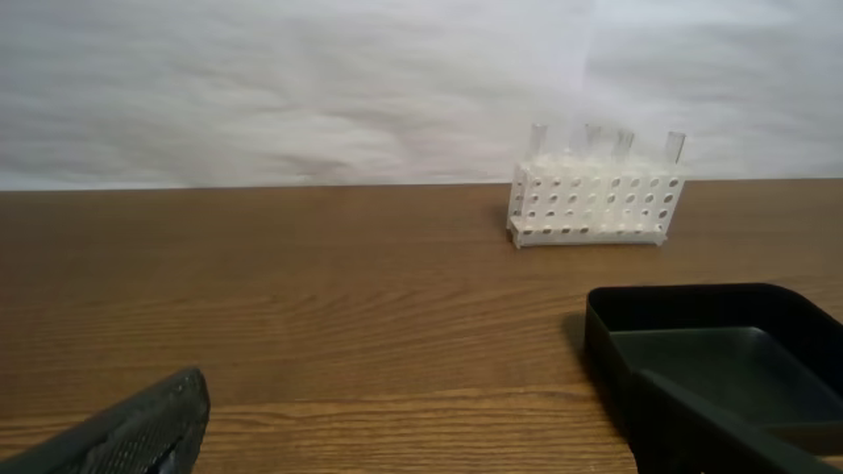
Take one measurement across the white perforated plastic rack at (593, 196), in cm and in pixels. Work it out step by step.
Real span ≈ 18.3 cm
Edges: (513, 185), (679, 193)
Apparent span = √((679 - 513)² + (193 - 185)²) = 166 px
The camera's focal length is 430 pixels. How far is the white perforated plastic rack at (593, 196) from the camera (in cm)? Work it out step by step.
Distance from the camera = focal length × real span / apparent span = 430 × 18.3 / 166 = 47.4 cm
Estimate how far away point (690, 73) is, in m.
0.591
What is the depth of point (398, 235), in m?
0.510
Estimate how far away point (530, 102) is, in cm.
59.4
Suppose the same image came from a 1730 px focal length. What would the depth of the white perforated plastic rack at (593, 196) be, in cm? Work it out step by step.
Distance from the camera = focal length × real span / apparent span = 1730 × 18.3 / 166 = 190.7 cm
